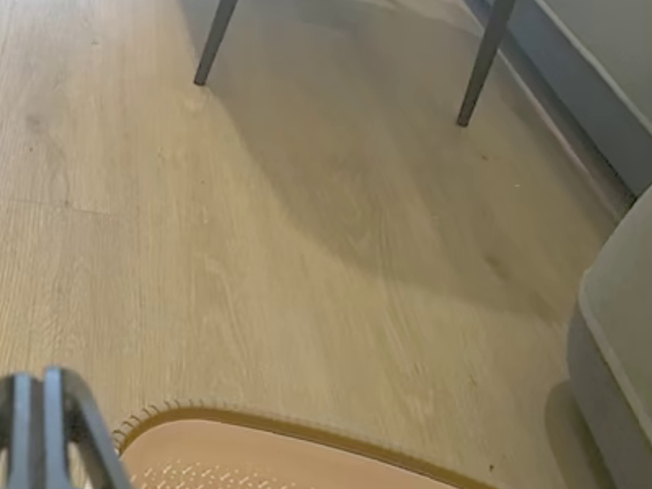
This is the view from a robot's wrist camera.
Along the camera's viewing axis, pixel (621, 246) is 764 millimetres out.
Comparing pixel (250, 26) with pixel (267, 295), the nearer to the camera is pixel (267, 295).
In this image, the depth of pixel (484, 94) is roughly 1375 millimetres.
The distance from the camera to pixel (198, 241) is 867 millimetres.
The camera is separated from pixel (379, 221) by 1006 millimetres.
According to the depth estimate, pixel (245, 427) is 505 millimetres from the camera.
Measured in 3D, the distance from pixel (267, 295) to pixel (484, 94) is 669 millimetres.
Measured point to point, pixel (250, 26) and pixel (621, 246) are 739 millimetres apart.
